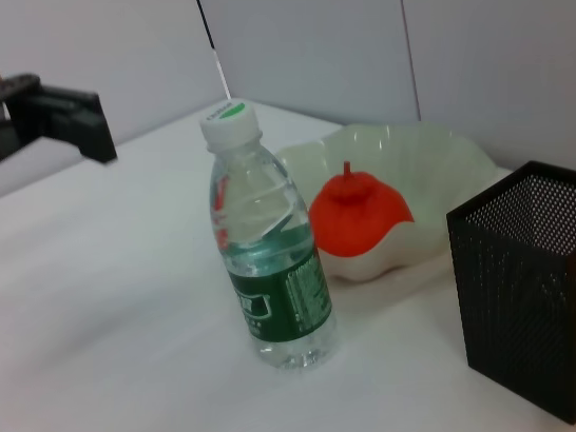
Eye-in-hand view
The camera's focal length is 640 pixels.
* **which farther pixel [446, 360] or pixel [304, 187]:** pixel [304, 187]
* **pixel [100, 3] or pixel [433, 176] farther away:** pixel [100, 3]
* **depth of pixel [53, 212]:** 76.6cm
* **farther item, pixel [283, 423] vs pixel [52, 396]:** pixel [52, 396]
